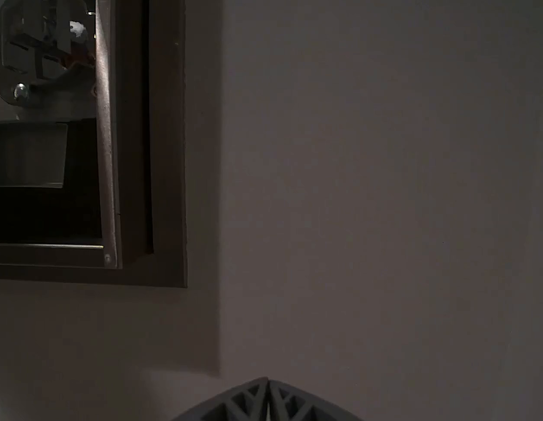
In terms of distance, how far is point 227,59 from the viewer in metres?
0.294

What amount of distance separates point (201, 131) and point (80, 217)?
0.100 meters

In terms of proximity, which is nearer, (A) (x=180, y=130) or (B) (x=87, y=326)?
(A) (x=180, y=130)

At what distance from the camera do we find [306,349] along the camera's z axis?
310 millimetres

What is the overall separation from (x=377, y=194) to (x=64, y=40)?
0.728 feet

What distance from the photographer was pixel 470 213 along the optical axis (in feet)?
0.962

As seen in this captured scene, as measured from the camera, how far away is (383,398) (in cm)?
31.0

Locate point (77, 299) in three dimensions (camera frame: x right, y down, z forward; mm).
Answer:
(-153, 67, 317)

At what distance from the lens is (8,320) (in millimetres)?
322

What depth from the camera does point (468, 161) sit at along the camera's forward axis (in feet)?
0.953

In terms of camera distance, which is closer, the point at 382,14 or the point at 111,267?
the point at 111,267

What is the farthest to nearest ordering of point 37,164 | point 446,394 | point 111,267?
point 446,394
point 37,164
point 111,267

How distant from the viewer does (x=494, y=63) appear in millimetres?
283

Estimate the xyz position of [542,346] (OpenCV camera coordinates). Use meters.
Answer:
(0.210, 0.100, 0.296)

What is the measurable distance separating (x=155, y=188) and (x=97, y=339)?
0.133 metres

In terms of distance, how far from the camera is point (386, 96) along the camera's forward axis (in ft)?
0.953

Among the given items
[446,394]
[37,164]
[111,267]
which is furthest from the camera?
[446,394]

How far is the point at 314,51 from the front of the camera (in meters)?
0.290

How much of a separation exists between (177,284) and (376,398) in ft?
0.588

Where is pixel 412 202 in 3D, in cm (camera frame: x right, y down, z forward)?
(9.9, -0.7, 29.5)

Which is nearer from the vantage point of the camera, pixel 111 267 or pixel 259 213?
pixel 111 267

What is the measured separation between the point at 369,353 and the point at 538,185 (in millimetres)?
173

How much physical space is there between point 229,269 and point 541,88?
256 millimetres
